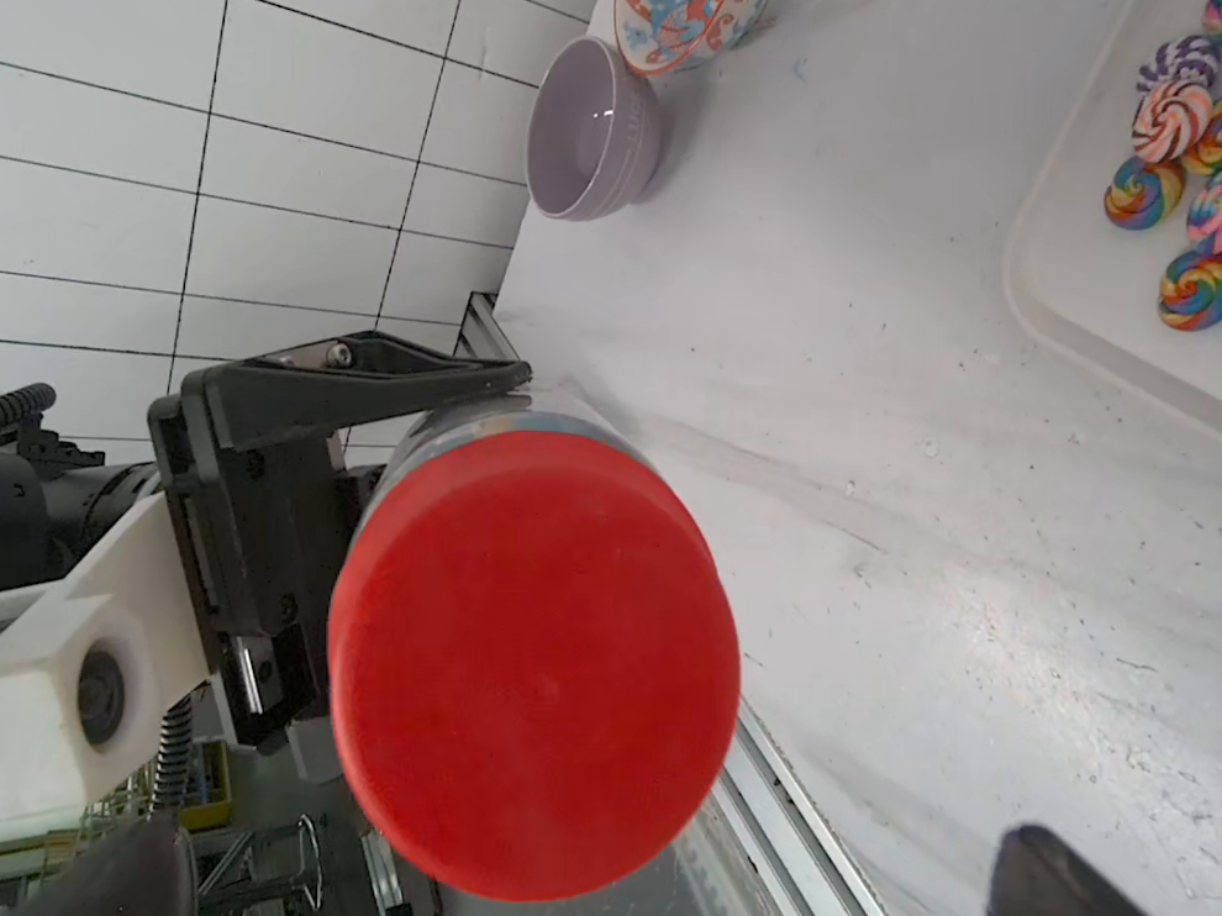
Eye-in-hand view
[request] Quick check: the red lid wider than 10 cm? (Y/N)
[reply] N
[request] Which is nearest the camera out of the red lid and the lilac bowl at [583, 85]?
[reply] the red lid
